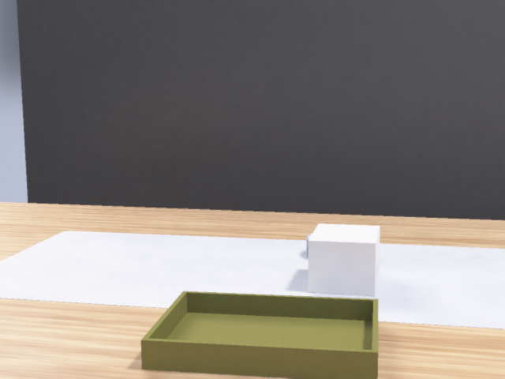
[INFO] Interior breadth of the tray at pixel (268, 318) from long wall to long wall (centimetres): 8.6
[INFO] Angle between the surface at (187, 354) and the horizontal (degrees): 90
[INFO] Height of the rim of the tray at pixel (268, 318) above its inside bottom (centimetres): 1.4
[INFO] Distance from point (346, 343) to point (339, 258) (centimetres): 10.7
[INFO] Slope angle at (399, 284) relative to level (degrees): 0
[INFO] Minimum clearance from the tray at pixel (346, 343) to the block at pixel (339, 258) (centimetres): 5.8
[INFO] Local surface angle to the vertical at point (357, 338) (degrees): 90
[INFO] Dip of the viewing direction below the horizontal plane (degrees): 9
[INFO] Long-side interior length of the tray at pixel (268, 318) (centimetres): 12.1
